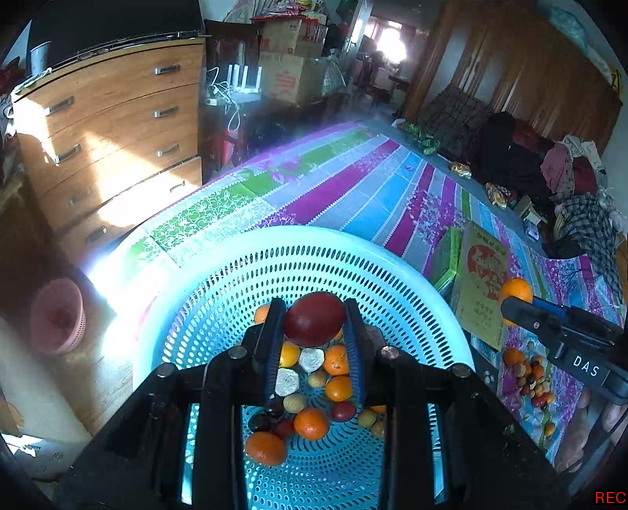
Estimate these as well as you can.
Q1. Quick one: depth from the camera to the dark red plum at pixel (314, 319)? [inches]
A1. About 4.2 inches

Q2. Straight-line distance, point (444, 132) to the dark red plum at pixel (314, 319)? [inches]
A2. About 79.3 inches

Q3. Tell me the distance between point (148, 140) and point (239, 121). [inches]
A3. About 18.7 inches

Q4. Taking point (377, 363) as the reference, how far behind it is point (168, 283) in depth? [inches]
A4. About 4.7 inches

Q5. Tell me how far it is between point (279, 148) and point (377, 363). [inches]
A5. About 25.8 inches

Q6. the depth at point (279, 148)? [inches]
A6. About 25.0 inches

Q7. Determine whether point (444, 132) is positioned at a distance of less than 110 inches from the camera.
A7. Yes

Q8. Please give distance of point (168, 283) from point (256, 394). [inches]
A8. About 6.8 inches

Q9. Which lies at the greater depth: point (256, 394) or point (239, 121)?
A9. Point (239, 121)

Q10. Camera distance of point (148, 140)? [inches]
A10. About 28.5 inches

